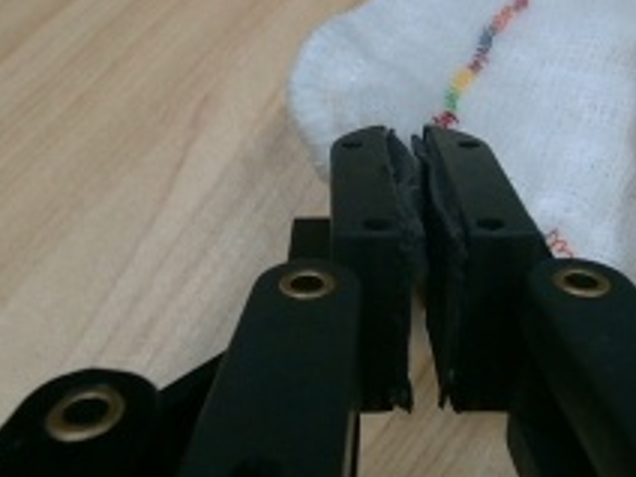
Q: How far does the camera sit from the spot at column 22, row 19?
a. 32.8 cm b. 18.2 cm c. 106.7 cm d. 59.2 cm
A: b. 18.2 cm
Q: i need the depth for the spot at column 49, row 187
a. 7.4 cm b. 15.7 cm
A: b. 15.7 cm
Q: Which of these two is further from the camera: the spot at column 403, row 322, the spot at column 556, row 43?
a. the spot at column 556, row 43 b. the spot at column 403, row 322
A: a. the spot at column 556, row 43
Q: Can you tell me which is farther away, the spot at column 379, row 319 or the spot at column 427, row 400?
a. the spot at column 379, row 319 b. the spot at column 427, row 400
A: b. the spot at column 427, row 400
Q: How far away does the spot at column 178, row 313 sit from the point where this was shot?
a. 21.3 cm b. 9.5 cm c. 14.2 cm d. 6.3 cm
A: c. 14.2 cm
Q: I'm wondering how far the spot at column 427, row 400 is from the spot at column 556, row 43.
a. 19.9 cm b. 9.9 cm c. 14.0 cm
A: b. 9.9 cm
